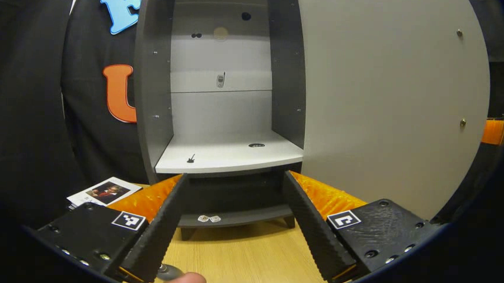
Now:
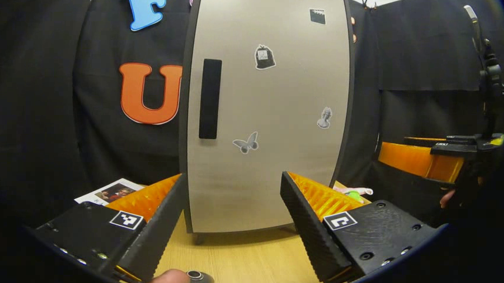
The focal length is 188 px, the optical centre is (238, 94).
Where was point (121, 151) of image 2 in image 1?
[112, 151]
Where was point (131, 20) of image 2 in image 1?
[111, 24]
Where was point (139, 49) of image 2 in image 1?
[119, 51]
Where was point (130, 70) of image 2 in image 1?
[112, 72]
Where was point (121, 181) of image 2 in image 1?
[111, 179]
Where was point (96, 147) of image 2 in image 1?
[89, 150]
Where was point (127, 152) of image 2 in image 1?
[118, 153]
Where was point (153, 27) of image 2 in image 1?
[131, 28]
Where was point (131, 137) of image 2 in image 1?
[120, 137]
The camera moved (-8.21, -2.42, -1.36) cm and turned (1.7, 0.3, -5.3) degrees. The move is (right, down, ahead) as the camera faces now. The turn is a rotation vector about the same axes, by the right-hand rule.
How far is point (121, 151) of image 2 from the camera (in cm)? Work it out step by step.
Same point in image 1: (112, 151)
Lens distortion: too large to triangulate
Depth by eye: about 68.0 cm
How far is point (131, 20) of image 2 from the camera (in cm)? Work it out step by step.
Same point in image 1: (111, 24)
Lens distortion: too large to triangulate
Depth by eye: about 72.1 cm
